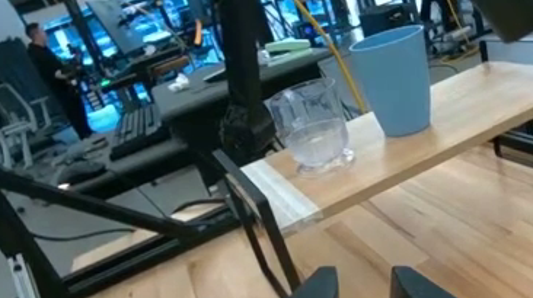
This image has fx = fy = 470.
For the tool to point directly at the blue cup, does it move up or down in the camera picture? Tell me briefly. Needs to go up.
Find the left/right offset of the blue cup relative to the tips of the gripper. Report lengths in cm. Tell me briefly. From here, 5.3cm to the right.
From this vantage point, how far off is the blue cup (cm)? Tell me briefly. Approximately 47.5cm.
